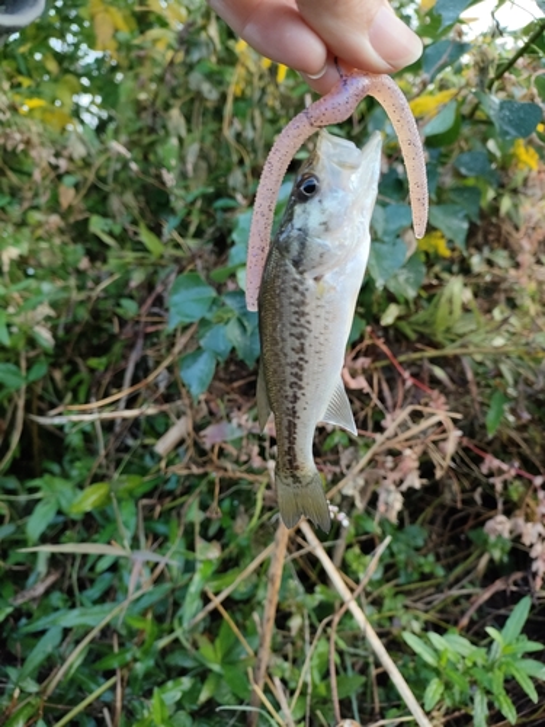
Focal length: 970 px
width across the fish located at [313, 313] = 3 cm
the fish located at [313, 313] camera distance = 30 cm
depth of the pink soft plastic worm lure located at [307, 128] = 29 cm
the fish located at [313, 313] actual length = 12 cm
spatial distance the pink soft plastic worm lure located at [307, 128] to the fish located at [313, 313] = 5 cm
